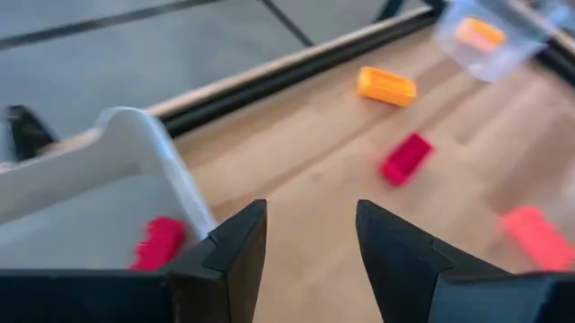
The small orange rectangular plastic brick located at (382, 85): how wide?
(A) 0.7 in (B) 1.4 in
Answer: B
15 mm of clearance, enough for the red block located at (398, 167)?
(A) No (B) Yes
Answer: A
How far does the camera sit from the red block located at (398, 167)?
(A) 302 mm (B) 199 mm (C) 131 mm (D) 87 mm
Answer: A
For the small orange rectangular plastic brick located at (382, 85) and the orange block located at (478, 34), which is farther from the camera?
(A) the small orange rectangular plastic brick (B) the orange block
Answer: B
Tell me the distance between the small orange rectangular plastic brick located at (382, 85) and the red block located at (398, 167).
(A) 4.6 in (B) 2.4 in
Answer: A
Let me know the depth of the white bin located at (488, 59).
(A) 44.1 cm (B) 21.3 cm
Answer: A
